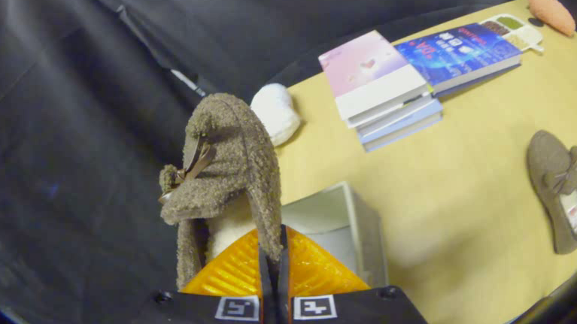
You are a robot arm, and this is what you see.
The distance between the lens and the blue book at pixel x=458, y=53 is 0.364 metres.
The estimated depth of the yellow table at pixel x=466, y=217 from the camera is 0.293 metres.
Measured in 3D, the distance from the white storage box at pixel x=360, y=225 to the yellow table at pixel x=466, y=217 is 0.205 metres.
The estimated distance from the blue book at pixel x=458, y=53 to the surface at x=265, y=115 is 0.446 metres.
